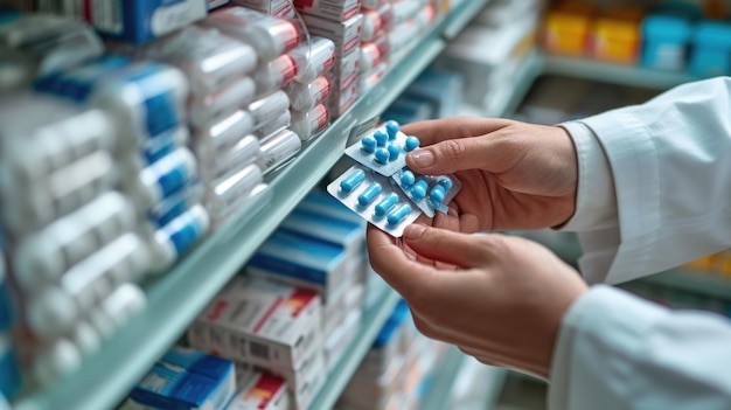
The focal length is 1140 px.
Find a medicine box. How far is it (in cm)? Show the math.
Location: (259, 324)
Edges: (190, 326), (319, 322)
Apparent size = √((319 − 190)² + (326 − 322)²) = 129 px
Real size ≈ 10.4 cm
Depth = focal length × real size / apparent size = 1140 × 10.4 / 129 = 91.9 cm
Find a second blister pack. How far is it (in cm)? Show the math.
Location: (375, 199)
Edges: (338, 178), (412, 222)
Apparent size = √((412 − 338)² + (222 − 178)²) = 86 px
Real size ≈ 6.5 cm
Depth = focal length × real size / apparent size = 1140 × 6.5 / 86 = 86.2 cm
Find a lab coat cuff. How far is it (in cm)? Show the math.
Location: (591, 183)
Edges: (585, 125), (596, 229)
Apparent size = √((596 − 585)² + (229 − 125)²) = 105 px
Real size ≈ 9.0 cm
Depth = focal length × real size / apparent size = 1140 × 9.0 / 105 = 97.7 cm
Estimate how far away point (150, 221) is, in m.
0.67
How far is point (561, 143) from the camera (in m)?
0.96
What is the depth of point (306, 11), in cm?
84.4
